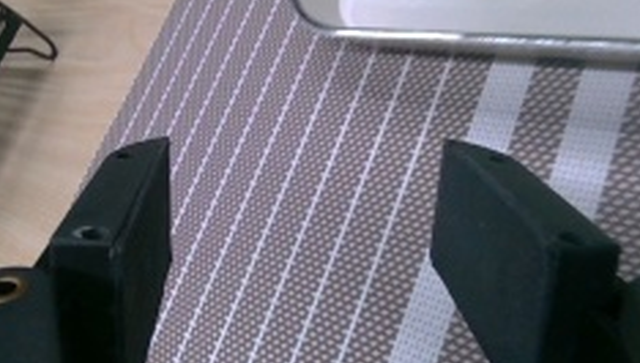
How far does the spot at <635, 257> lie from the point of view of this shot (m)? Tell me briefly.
The distance between the lens and the spot at <635, 257> is 0.132 m.

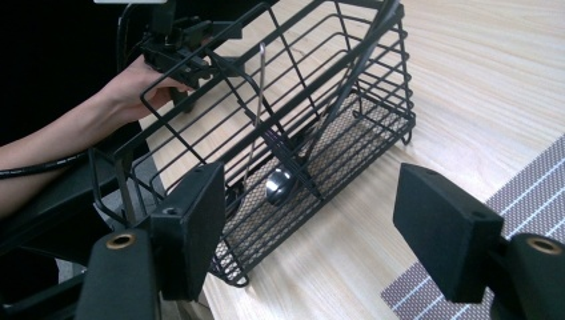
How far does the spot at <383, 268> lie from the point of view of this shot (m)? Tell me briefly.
The distance between the lens and the spot at <383, 268> is 0.213 m.

